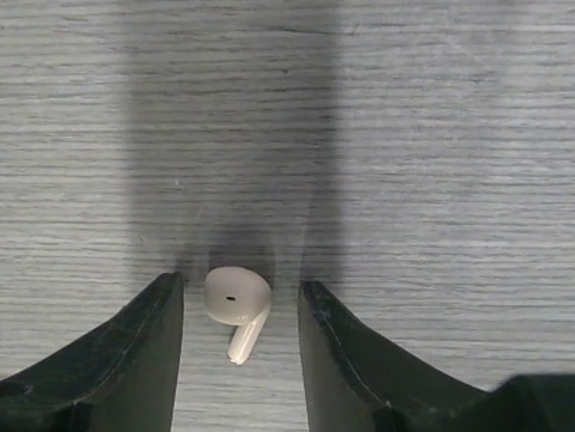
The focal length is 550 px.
From where the picture was taken, pixel [87, 176] is about 138 mm away.
Measured point to point, pixel [184, 58] and pixel [87, 176] are 40 mm apart.
The direct distance between pixel [180, 186] and pixel [260, 204] works out to 21 mm.
Pixel [180, 186] has a depth from the camera of 139 mm.
Between pixel [304, 424] and pixel [496, 183], the greater distance from the camera belongs to pixel [304, 424].
From the lens, pixel [184, 58] is about 126 mm away.
